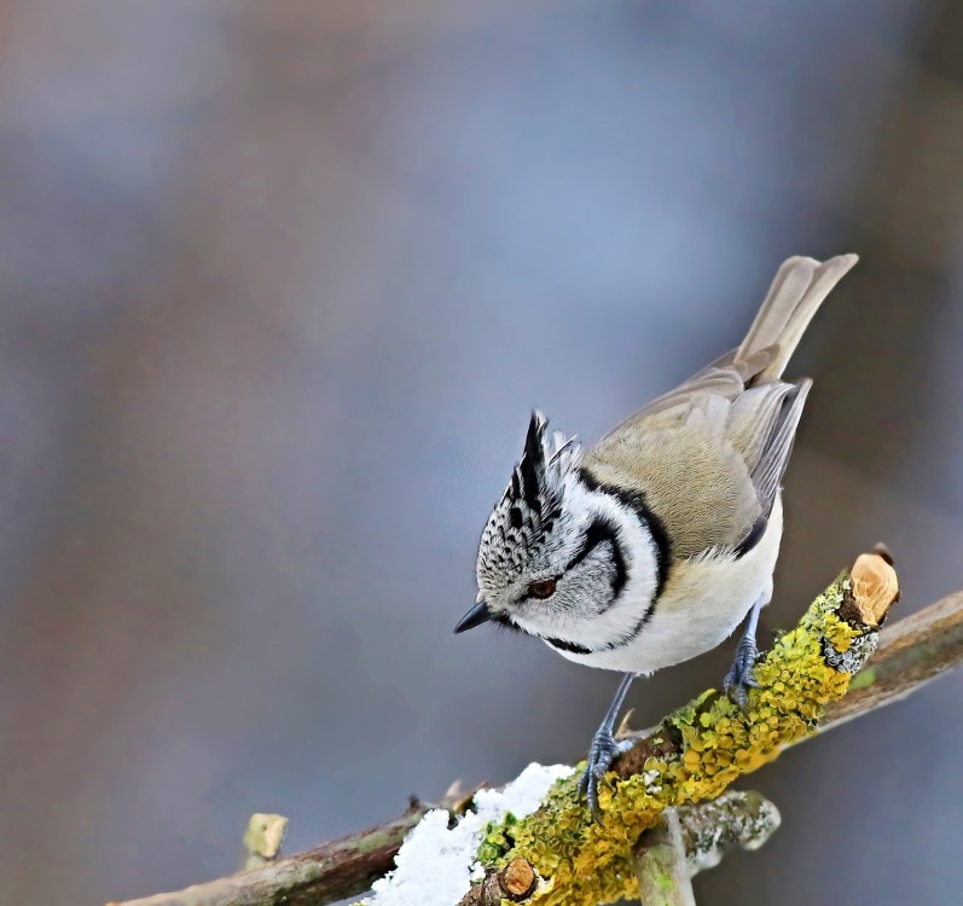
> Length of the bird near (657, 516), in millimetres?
Around 108 millimetres long.
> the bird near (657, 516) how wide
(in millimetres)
About 53 millimetres across.
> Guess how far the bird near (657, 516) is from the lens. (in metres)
Maybe 0.27 metres.
